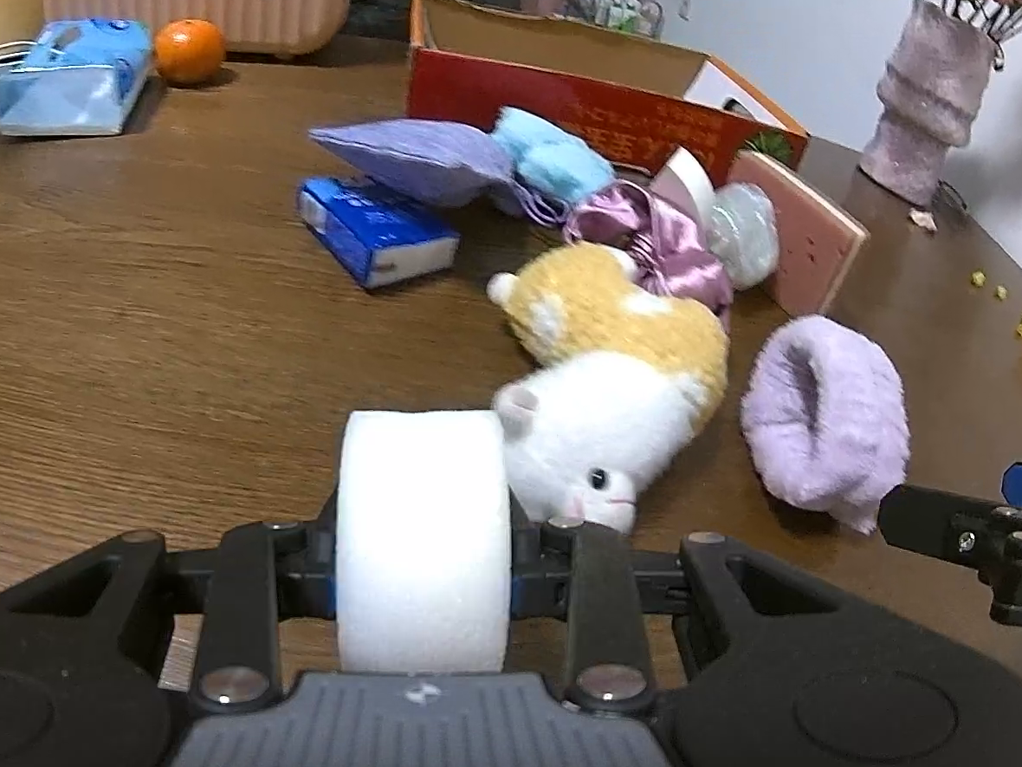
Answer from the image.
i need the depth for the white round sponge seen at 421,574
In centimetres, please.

Around 9.8 cm

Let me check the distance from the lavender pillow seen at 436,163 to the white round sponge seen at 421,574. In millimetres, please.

Around 230 mm

